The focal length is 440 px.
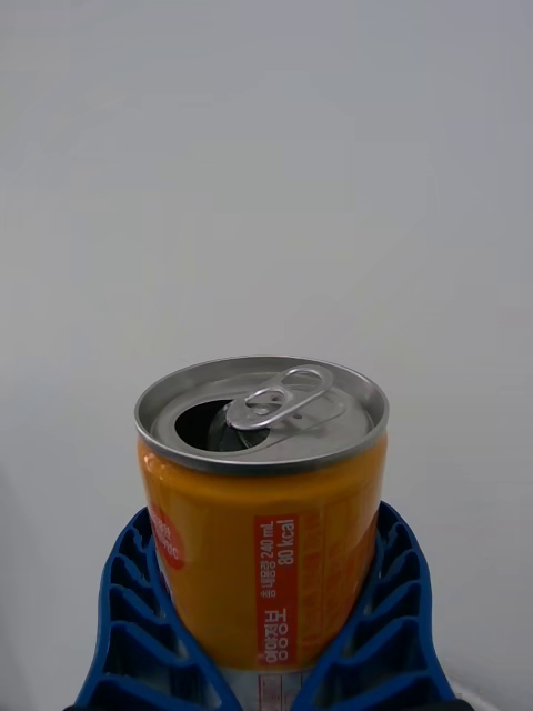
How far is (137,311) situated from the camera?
16.34 inches

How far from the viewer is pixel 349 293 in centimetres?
29.4

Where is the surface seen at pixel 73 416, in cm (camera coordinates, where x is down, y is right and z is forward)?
(6.7, -21.4, 48.5)

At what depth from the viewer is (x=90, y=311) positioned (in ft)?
1.495

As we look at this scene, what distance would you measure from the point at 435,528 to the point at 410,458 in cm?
4.4

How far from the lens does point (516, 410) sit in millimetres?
240

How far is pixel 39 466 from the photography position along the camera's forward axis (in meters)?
0.532

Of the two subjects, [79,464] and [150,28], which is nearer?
[150,28]

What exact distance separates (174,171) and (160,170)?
0.061ft

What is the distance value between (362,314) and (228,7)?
0.888 feet

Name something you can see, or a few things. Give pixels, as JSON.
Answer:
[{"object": "orange can", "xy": [264, 522]}]

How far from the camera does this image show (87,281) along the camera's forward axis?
0.455 meters

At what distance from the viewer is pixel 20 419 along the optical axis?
549 millimetres

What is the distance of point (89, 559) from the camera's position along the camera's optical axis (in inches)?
19.05

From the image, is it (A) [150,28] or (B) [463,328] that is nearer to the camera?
(B) [463,328]

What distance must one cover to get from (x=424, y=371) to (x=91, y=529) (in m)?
0.401

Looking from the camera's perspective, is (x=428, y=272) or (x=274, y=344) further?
(x=274, y=344)

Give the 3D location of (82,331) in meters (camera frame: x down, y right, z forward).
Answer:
(-0.027, -0.195, 0.466)
